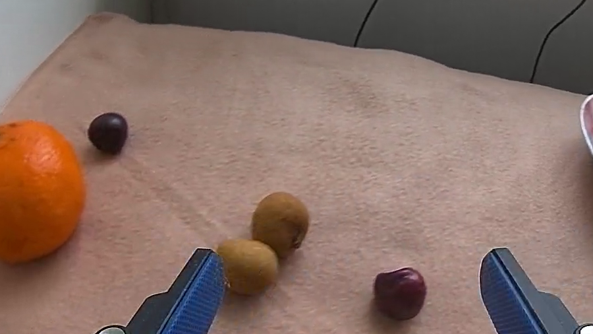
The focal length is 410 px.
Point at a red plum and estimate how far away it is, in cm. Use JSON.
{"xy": [398, 292], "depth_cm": 16.8}
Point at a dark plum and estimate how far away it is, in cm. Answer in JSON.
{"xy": [109, 132], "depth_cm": 20.3}
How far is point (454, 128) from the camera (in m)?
0.284
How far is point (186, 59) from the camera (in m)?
0.282
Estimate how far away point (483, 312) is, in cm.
18.3
